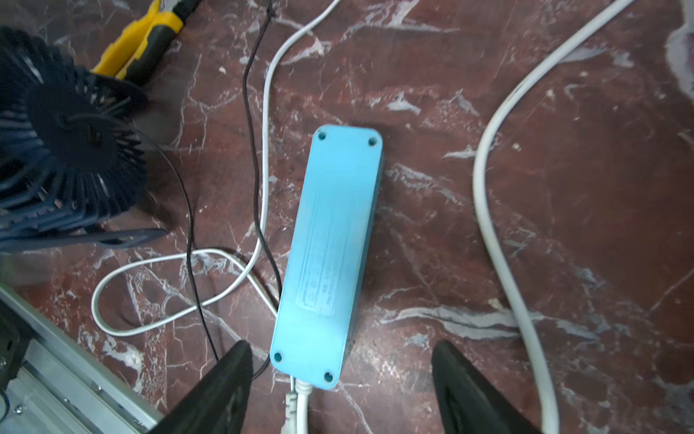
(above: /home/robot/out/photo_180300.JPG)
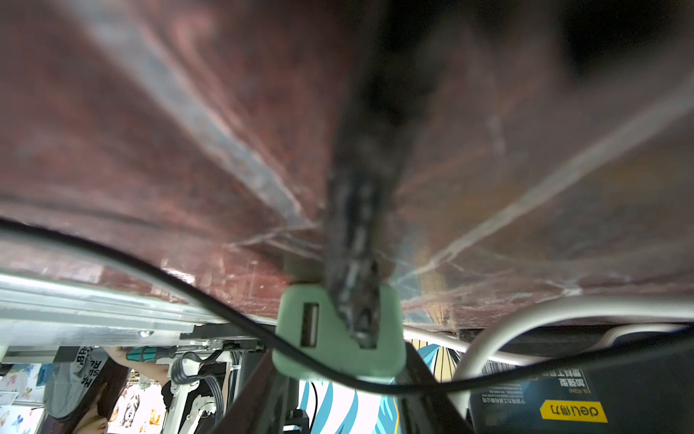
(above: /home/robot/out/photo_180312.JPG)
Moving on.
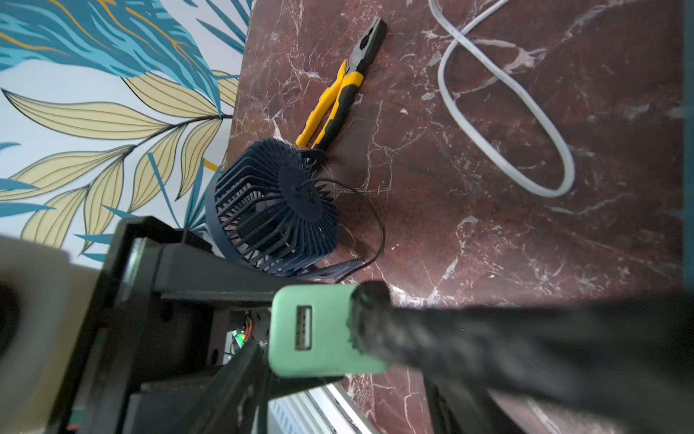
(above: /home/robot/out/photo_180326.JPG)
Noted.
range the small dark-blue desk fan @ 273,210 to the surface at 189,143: 0.50 meters.
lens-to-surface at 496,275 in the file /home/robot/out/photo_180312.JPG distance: 0.08 meters.
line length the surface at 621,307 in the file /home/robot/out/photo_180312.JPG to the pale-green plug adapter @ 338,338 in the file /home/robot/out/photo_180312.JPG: 0.10 meters.
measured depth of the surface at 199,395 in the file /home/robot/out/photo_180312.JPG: 0.98 meters.
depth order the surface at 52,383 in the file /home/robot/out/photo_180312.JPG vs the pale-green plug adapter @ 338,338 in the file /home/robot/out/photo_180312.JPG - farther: The surface at 52,383 in the file /home/robot/out/photo_180312.JPG.
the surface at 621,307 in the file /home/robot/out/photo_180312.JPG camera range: 0.09 meters.
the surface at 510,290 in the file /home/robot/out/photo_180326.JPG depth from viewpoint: 0.18 meters.
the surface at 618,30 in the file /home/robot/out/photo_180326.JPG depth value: 0.15 meters.
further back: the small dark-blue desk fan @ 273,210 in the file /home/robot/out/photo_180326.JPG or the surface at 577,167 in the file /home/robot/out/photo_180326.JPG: The small dark-blue desk fan @ 273,210 in the file /home/robot/out/photo_180326.JPG.
